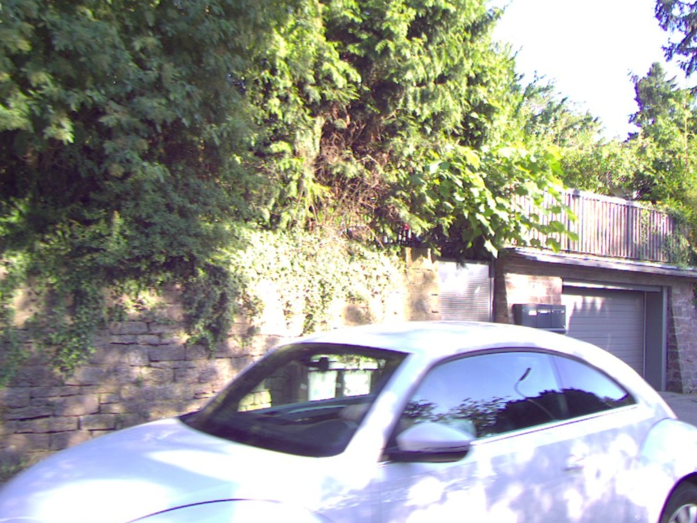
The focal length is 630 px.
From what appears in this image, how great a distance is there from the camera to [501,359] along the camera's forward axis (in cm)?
302

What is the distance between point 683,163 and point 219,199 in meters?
14.5

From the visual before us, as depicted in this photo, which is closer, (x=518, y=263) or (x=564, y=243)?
(x=518, y=263)

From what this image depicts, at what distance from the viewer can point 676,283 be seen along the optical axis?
1347cm

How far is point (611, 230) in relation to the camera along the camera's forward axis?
40.7ft

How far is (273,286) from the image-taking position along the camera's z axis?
23.8 ft

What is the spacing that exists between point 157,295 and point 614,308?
31.8 ft

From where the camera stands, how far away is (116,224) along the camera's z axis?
5.73 m

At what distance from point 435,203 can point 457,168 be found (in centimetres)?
55

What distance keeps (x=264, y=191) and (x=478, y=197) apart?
289 cm

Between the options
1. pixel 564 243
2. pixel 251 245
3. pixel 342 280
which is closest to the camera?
pixel 251 245

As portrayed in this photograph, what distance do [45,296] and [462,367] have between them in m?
4.36

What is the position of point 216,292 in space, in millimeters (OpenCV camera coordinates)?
(-1428, 315, 6722)

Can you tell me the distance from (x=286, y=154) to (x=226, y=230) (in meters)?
1.14

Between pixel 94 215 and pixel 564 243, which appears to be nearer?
pixel 94 215

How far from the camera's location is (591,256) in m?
11.1

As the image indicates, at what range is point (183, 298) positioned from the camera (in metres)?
6.51

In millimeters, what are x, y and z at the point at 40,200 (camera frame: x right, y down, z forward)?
(-3053, -587, 6067)

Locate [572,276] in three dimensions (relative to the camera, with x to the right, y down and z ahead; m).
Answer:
(3.88, 0.27, 11.46)

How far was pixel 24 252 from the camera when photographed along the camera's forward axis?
5.58 m

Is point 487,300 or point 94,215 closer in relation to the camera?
point 94,215

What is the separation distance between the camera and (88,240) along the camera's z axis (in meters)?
5.68

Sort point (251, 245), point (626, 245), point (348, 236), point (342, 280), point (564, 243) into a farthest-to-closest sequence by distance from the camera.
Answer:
point (626, 245) > point (564, 243) > point (348, 236) > point (342, 280) > point (251, 245)
